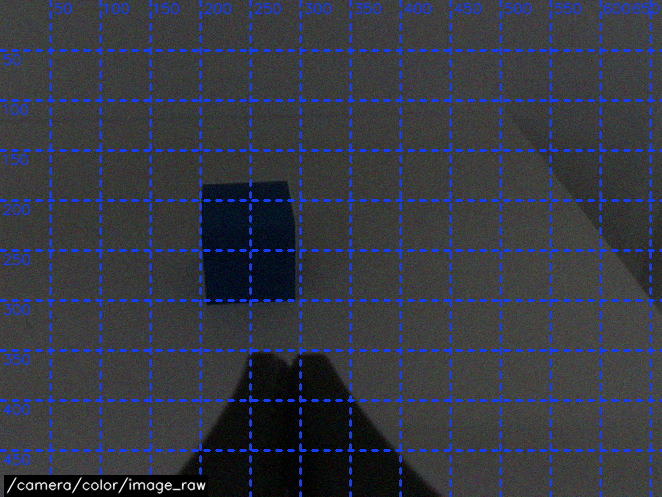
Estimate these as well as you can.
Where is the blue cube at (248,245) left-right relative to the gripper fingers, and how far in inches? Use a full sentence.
Measured left/right from the fingertips, the blue cube at (248,245) sits 0.3 in left.
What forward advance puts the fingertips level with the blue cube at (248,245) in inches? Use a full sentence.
Counting only the direction the gripper points, the blue cube at (248,245) is ahead of the jaw tips by 10.0 in.
